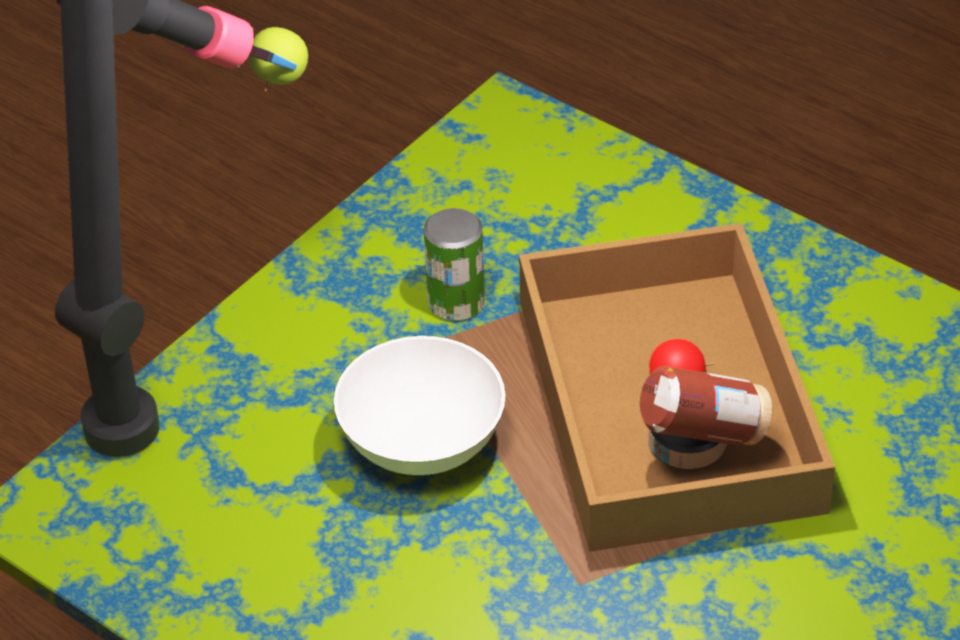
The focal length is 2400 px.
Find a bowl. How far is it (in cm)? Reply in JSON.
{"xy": [419, 404], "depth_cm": 265.9}
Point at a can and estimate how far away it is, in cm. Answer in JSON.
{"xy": [454, 264], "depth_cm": 269.1}
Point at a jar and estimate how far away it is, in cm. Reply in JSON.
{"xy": [705, 406], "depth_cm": 249.1}
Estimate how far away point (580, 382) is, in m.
2.681
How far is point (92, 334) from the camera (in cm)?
249.1
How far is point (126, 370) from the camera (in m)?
2.564
